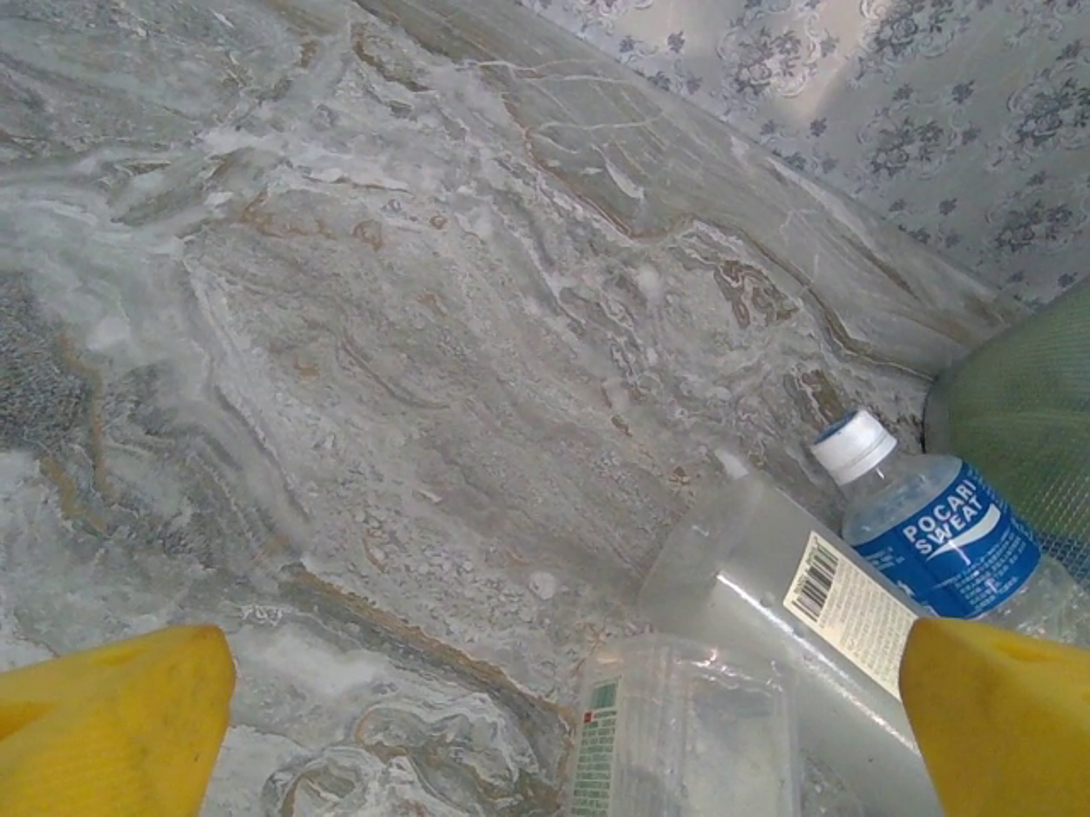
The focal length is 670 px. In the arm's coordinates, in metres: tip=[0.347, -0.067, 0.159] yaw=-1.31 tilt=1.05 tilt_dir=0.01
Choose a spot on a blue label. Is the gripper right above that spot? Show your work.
Blue label: pixel (963, 554)
Where the gripper would land: (375, 745)
Error right in the image ≈ 0.207 m
Error up in the image ≈ 0.071 m
Image right, in the arm's axes = (cos(yaw), sin(yaw)) = (cos(-1.31), sin(-1.31)) = (0.258, -0.966)
Image up, in the arm's axes = (-sin(yaw), cos(yaw)) = (0.966, 0.258)
Move = error right × image right + error up × image up = 0.207 × (0.258, -0.966) + 0.071 × (0.966, 0.258) = (0.122, -0.182) m
Goal = tip + move = (0.347, -0.067) + (0.122, -0.182) = (0.469, -0.249) m
Length of the move = √(0.122² + (-0.182)²) = 0.219 m
Lined up (within 0.02 m)? 0.219 ≥ 0.02, so no
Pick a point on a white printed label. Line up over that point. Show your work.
White printed label: pixel (835, 596)
Where the gripper would land: (375, 745)
Error right in the image ≈ 0.135 m
Error up in the image ≈ 0.045 m
Image right, in the arm's axes = (cos(yaw), sin(yaw)) = (cos(-1.31), sin(-1.31)) = (0.258, -0.966)
Image up, in the arm's axes = (-sin(yaw), cos(yaw)) = (0.966, 0.258)
Move = error right × image right + error up × image up = 0.135 × (0.258, -0.966) + 0.045 × (0.966, 0.258) = (0.078, -0.119) m
Goal = tip + move = (0.347, -0.067) + (0.078, -0.119) = (0.425, -0.186) m
Length of the move = √(0.078² + (-0.119)²) = 0.142 m
Lined up before the move (within 0.02 m)? 0.142 ≥ 0.02, so no
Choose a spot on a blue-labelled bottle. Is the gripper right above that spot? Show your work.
Blue-labelled bottle: pixel (925, 518)
Where the gripper would land: (375, 745)
Error right in the image ≈ 0.195 m
Error up in the image ≈ 0.084 m
Image right, in the arm's axes = (cos(yaw), sin(yaw)) = (cos(-1.31), sin(-1.31)) = (0.258, -0.966)
Image up, in the arm's axes = (-sin(yaw), cos(yaw)) = (0.966, 0.258)
Move = error right × image right + error up × image up = 0.195 × (0.258, -0.966) + 0.084 × (0.966, 0.258) = (0.131, -0.167) m
Goal = tip + move = (0.347, -0.067) + (0.131, -0.167) = (0.478, -0.234) m
Length of the move = √(0.131² + (-0.167)²) = 0.212 m
Lined up (within 0.02 m)? 0.212 ≥ 0.02, so no
